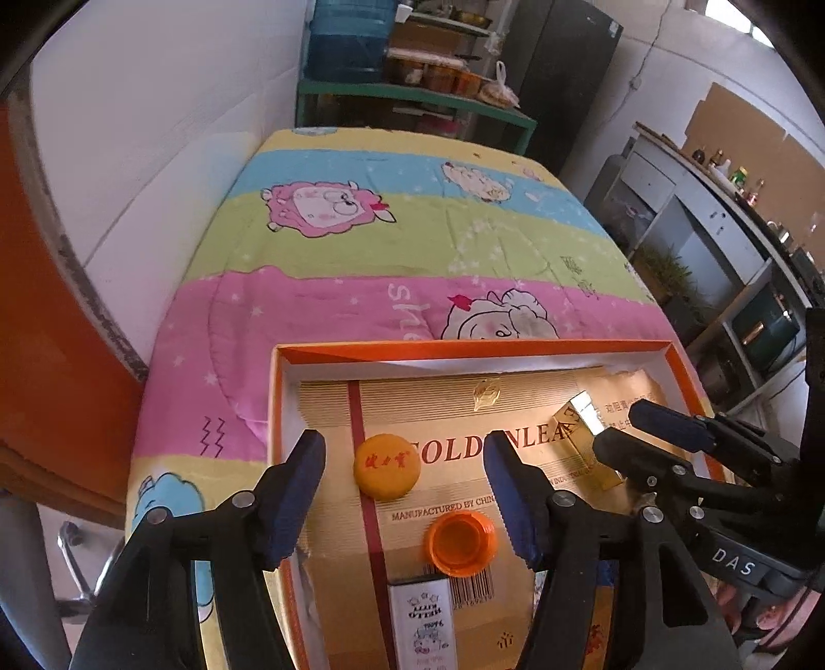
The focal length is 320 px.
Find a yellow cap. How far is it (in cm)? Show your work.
Pixel: (387, 467)
Endpoints: (353, 467), (421, 467)
Size in the image = 421 - 353 = 68 px
Actual size ~ 3.0 cm
Distance = focal length * actual size / size in the image = 320 * 3.0 / 68 = 14.1 cm
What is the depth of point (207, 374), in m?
0.151
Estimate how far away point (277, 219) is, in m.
0.238
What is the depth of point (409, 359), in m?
0.157
